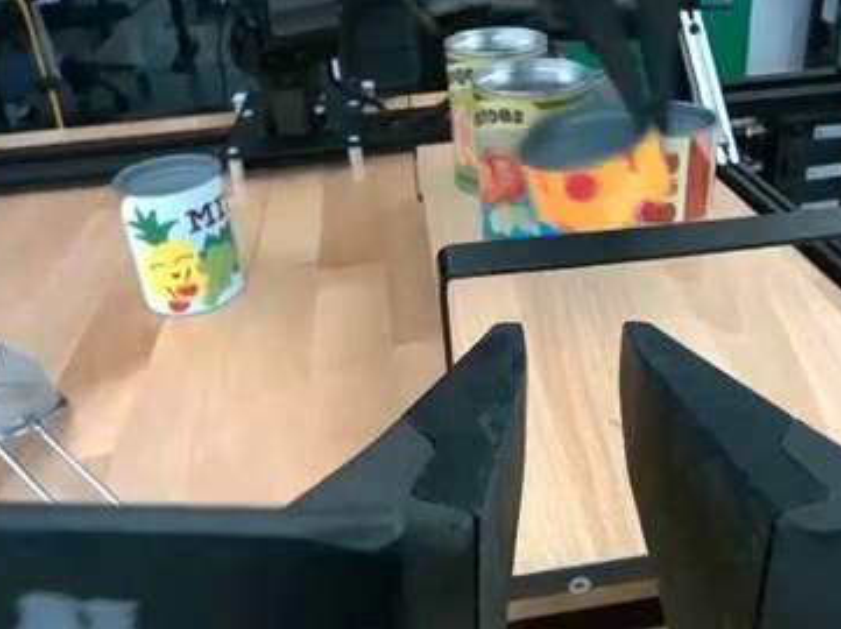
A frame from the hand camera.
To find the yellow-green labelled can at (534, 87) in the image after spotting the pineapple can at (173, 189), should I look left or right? right
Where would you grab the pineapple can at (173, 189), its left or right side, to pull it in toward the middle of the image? right
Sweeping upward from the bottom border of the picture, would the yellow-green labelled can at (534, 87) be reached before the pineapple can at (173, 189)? no
